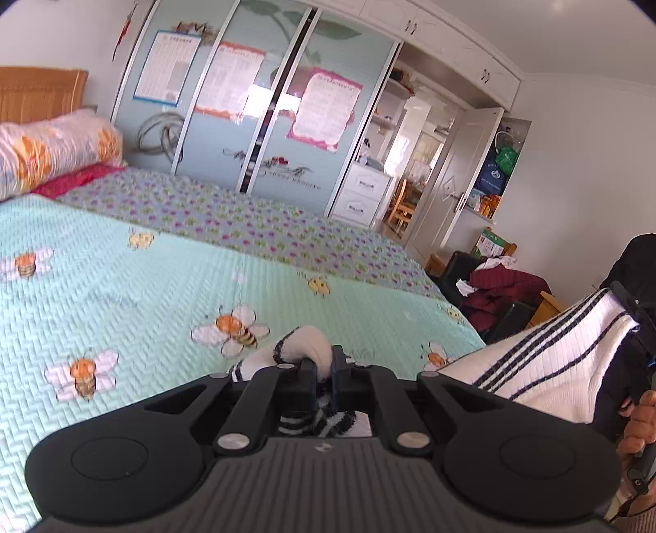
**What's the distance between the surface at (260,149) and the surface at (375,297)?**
6 feet

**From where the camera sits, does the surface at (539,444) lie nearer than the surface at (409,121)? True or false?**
true

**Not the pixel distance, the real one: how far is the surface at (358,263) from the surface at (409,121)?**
8 feet

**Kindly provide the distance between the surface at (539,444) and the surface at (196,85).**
9 feet

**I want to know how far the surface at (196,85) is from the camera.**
6 feet

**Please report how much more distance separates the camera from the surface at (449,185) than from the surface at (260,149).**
2 feet

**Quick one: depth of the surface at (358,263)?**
4 feet

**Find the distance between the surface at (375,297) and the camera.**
3 feet

